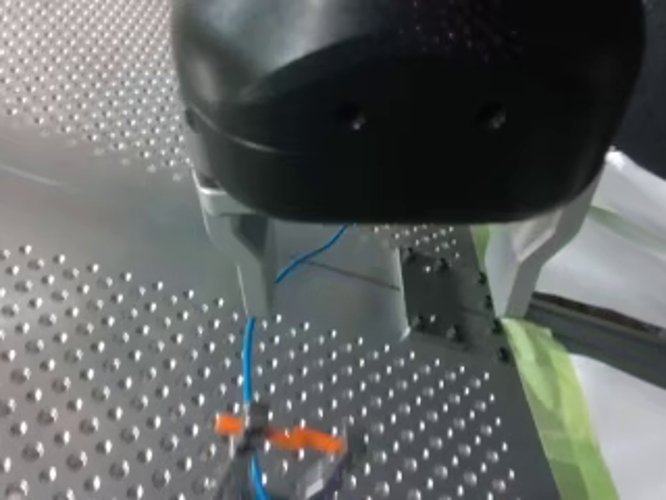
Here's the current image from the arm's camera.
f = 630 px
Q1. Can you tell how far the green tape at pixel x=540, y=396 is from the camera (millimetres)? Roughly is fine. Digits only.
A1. 461

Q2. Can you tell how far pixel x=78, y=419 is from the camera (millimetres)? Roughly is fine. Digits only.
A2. 316

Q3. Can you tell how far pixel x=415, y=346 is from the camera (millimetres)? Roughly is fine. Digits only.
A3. 453

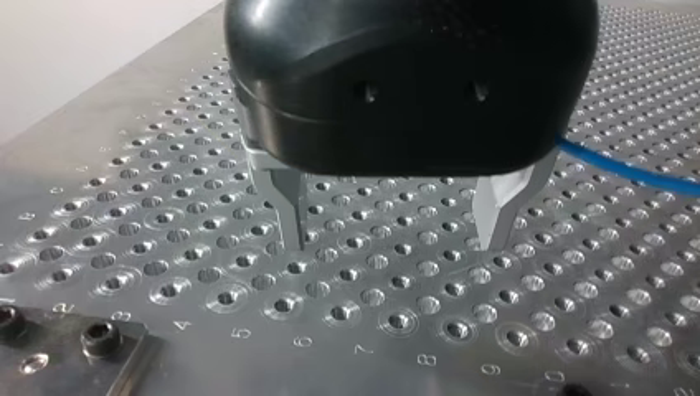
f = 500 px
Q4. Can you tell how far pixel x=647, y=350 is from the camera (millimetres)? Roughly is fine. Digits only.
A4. 170

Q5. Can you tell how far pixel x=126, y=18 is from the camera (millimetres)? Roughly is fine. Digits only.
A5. 1259

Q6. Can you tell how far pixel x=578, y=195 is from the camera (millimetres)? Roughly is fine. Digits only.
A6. 250

